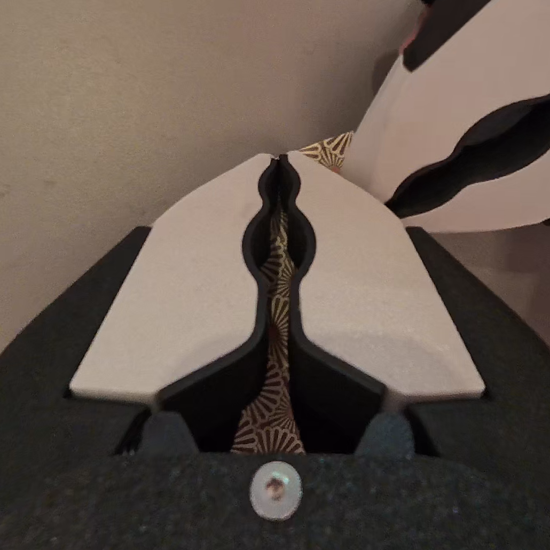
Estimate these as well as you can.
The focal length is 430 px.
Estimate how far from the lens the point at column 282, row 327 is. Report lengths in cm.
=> About 14.6 centimetres.
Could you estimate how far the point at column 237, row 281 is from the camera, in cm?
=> About 8.3 centimetres.
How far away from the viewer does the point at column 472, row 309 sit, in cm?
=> About 7.8 centimetres.
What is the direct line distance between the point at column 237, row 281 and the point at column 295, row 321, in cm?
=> About 1.4 centimetres.
